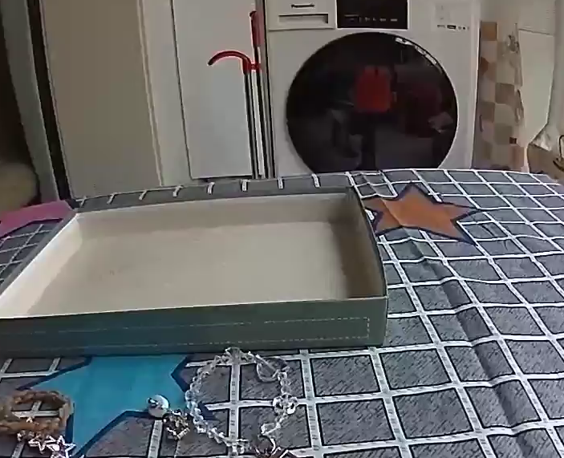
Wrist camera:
Prompt: In this picture, how far from the camera is point x=548, y=420? Give it in mm. Format: JSON
Response: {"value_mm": 229}

Prompt: the depth at point x=139, y=342? Give it in mm. Format: JSON
Response: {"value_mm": 304}

Prompt: i need the depth for point x=137, y=297
Give it in mm. Format: JSON
Response: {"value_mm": 371}

Prompt: How far from the camera would you say point x=137, y=358 is? Give it in mm. Format: JSON
Response: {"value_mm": 306}

Prompt: Estimate the true distance between point x=450, y=257 and point x=137, y=358. Give it in mm. Format: JSON
Response: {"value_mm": 268}

